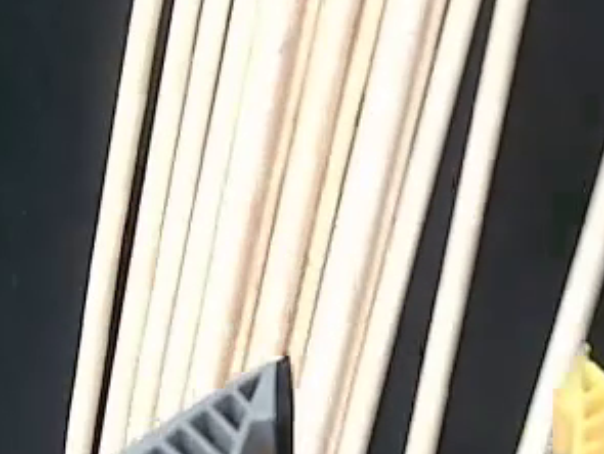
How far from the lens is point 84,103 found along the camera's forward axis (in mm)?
203

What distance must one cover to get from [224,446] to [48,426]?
10.6 cm

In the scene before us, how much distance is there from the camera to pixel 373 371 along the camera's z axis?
0.637 ft

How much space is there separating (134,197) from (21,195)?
2.5cm

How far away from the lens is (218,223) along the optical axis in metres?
0.20

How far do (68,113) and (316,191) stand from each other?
5.7cm

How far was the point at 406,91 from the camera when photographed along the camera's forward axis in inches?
7.39

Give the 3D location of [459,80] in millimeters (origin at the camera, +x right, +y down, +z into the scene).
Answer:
(32, -29, 187)

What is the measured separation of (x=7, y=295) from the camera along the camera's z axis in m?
0.21

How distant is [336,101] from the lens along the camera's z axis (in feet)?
0.63

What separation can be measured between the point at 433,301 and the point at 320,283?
0.078 feet

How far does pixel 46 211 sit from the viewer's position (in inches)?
8.12

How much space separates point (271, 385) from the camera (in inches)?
4.96

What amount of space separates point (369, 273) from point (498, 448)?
4.5 centimetres

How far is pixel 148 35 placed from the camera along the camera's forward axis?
198 millimetres

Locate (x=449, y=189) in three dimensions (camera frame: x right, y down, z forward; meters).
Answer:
(0.030, -0.008, 0.189)

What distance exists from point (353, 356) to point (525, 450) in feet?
0.13

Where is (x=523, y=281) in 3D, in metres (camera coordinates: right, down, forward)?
(0.045, 0.011, 0.187)
